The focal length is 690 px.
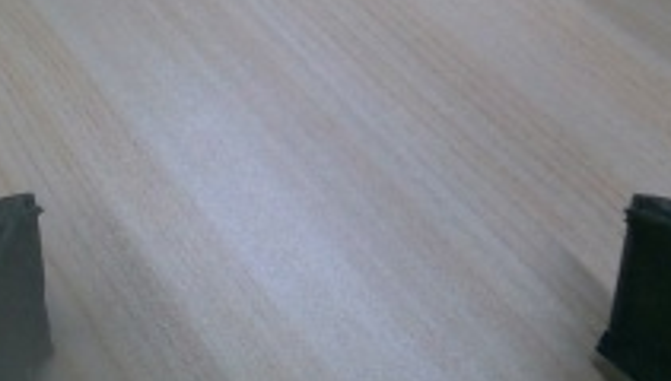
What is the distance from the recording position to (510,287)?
130mm

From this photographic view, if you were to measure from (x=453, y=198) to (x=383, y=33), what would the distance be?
0.044 m

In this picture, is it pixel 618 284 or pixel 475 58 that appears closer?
pixel 618 284

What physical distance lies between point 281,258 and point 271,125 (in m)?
0.030

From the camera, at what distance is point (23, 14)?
0.152 m

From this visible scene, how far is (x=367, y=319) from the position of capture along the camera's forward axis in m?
0.124

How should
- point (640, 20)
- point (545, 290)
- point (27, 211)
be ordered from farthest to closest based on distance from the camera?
point (640, 20), point (545, 290), point (27, 211)

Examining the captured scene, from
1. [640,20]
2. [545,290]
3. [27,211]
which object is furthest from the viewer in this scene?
[640,20]

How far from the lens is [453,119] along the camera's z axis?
148 mm

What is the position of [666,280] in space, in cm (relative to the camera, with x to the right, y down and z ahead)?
(4.1, 1.1, 9.0)

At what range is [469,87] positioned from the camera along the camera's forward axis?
15.2 cm

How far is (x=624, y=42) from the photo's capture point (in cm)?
16.3

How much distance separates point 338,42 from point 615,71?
0.061m

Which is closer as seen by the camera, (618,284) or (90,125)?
(618,284)

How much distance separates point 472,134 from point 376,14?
38 mm

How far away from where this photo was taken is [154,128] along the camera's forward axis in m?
0.140

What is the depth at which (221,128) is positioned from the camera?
0.465ft

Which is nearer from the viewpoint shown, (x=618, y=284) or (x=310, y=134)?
(x=618, y=284)

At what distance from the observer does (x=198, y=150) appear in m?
0.139

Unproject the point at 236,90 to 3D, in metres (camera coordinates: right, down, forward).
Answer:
(-0.021, -0.021, 0.147)

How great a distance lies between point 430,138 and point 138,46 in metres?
0.067

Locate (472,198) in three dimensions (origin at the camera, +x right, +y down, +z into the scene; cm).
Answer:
(2.6, 0.2, 13.9)
